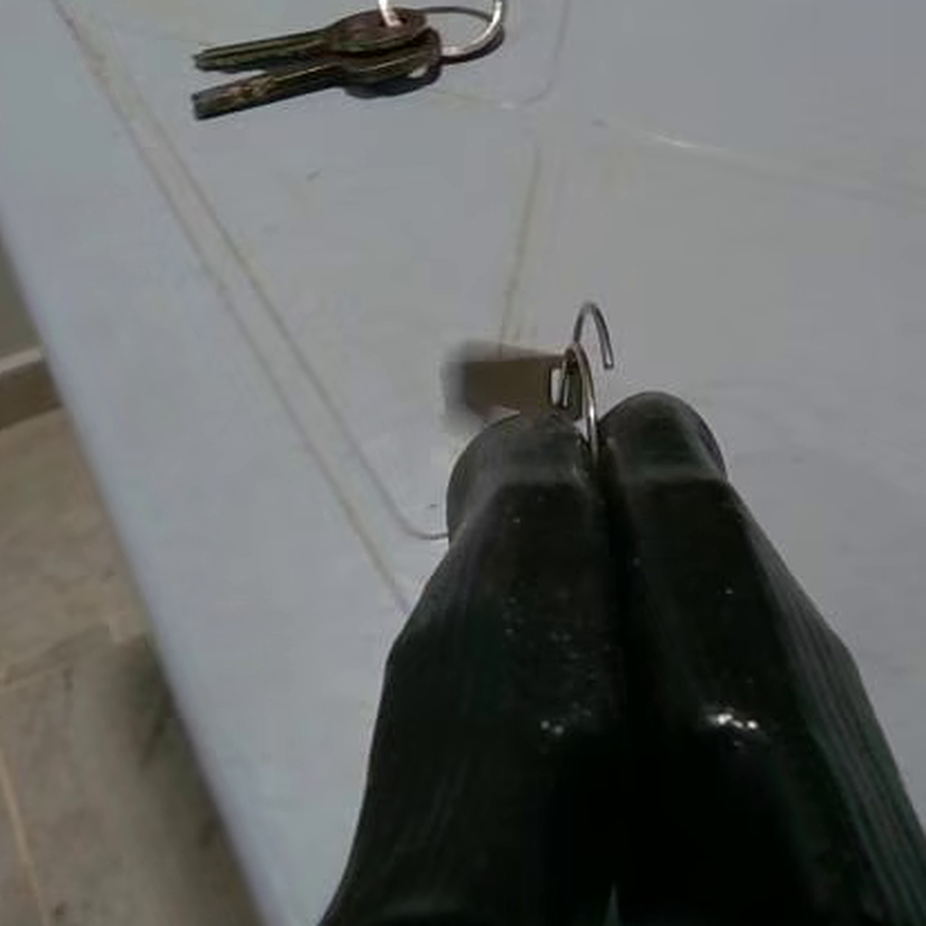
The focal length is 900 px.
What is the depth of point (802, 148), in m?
0.164
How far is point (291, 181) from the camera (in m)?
0.157
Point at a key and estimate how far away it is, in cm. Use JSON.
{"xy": [380, 68], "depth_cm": 17.2}
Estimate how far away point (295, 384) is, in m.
0.129
